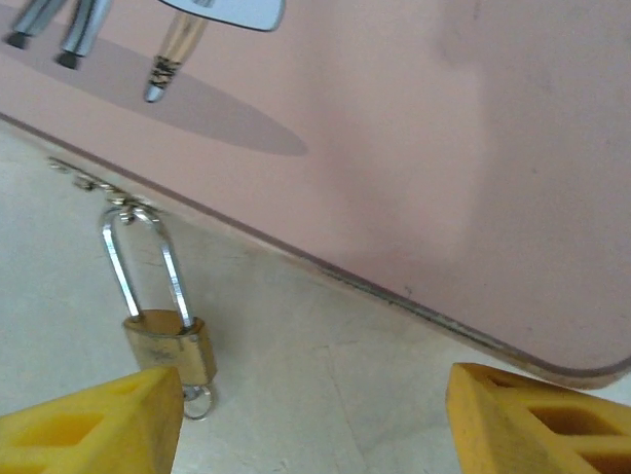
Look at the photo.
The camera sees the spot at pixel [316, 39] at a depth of 8.4 cm.
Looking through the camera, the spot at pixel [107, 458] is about 6.2 cm away.
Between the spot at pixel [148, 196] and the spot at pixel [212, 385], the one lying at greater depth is the spot at pixel [212, 385].
